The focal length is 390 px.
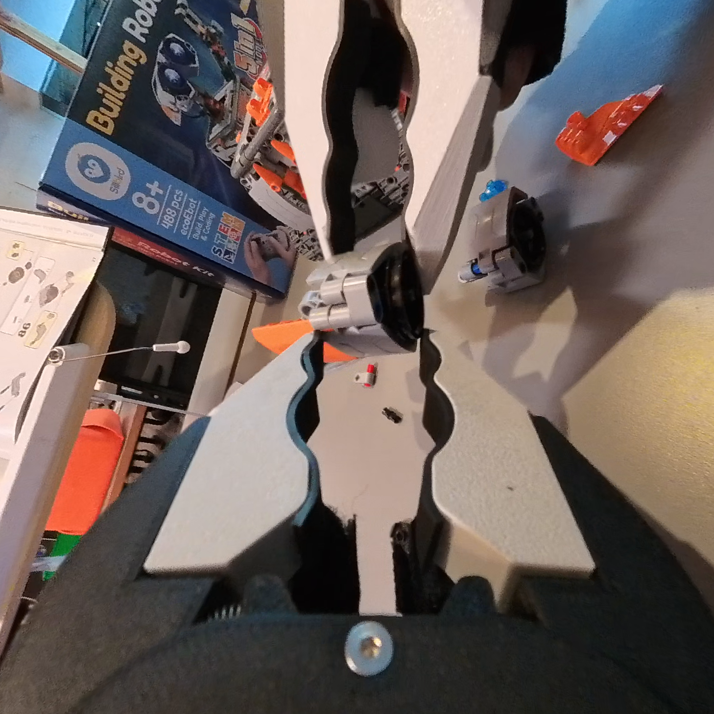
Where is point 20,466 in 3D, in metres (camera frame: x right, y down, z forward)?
(-0.245, 0.081, 0.296)

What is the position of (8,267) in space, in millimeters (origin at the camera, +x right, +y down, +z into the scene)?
(-297, -76, 355)

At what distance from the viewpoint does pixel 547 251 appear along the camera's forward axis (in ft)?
0.65

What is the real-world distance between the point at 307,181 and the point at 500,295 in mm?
120

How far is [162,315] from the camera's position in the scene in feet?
4.80

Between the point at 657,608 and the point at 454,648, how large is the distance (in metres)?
0.03

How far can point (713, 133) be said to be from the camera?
154 millimetres

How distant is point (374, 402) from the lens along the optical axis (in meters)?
0.27

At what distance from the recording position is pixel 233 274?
42.1 centimetres

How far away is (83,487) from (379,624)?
71.75 inches

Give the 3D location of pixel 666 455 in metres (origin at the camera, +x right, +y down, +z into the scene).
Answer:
(0.110, 0.035, 0.134)

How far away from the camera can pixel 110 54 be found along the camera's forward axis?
14.12 inches

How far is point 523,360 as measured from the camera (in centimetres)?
19.1

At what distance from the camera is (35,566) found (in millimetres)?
320

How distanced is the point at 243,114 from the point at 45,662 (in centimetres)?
48.2

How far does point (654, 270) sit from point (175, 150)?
0.40 metres

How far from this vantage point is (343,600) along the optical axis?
229mm

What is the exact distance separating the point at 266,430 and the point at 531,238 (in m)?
0.16
